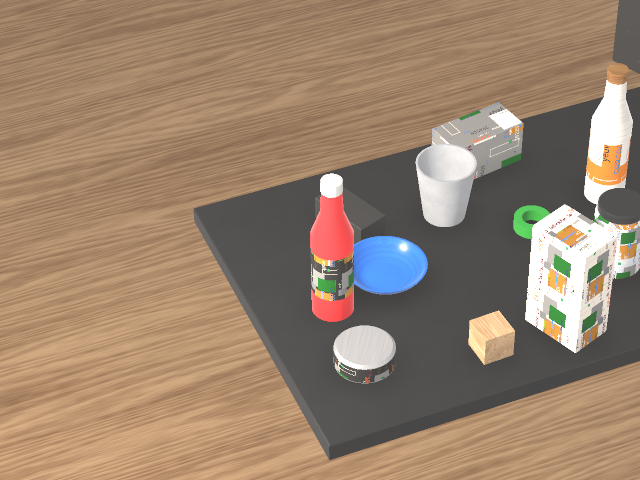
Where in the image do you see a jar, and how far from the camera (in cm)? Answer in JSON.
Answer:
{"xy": [623, 223], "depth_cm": 256.2}

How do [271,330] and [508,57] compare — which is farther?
[508,57]

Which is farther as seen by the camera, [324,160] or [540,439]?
[324,160]

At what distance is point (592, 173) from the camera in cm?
273.1

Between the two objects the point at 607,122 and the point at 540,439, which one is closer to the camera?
the point at 607,122

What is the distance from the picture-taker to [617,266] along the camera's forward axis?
8.566ft

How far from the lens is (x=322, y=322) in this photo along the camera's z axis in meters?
2.574

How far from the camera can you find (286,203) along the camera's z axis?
9.094 feet

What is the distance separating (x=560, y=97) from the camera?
13.183ft

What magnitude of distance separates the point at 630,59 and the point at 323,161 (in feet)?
3.920

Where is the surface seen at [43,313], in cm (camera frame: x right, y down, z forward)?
(-53.1, 14.1, 351.9)

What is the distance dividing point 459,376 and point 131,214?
1393 millimetres

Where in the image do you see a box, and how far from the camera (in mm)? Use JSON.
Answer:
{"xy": [570, 277], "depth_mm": 2449}

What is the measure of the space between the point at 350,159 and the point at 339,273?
1.364 m

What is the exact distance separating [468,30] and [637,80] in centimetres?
41.4

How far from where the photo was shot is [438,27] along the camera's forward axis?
422.8 cm

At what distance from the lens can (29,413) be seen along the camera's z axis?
3.320m

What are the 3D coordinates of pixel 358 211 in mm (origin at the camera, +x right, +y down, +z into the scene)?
(57, -42, 2695)

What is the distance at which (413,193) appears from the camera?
9.140 feet
